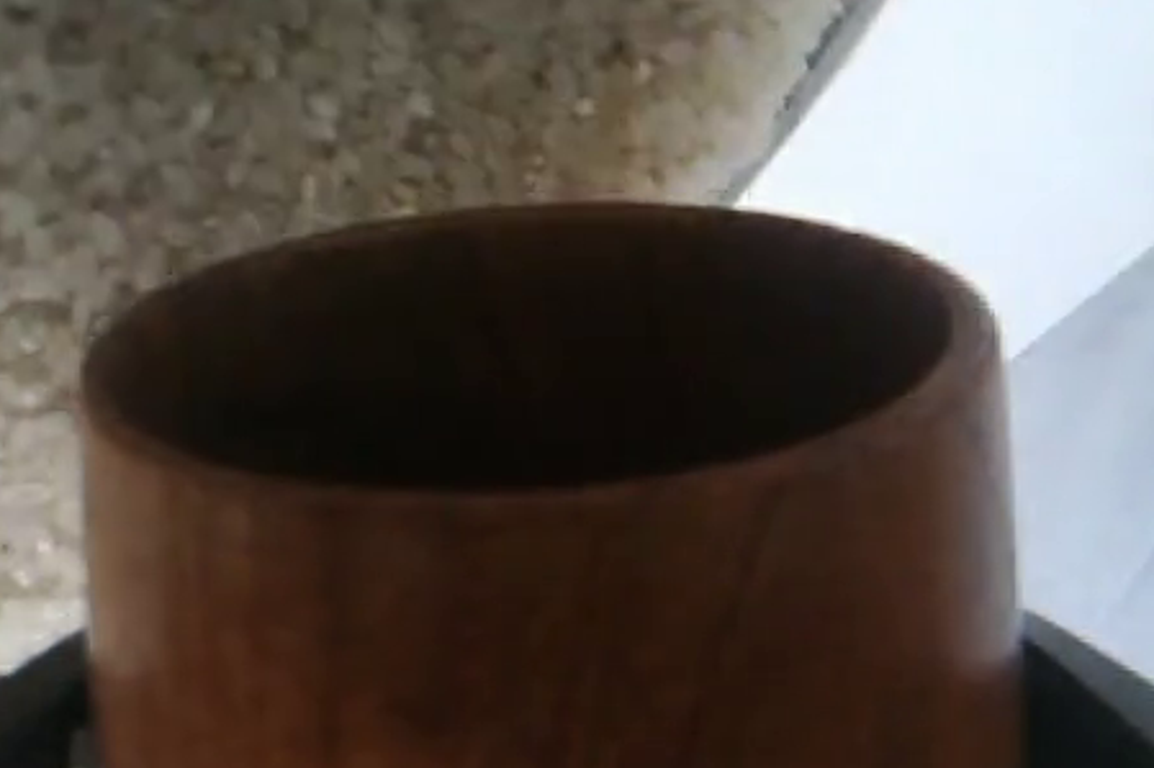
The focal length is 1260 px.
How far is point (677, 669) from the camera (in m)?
0.07
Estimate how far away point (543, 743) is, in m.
0.07
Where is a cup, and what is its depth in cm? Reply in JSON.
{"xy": [543, 738], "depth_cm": 7.0}
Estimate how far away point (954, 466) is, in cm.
8.1
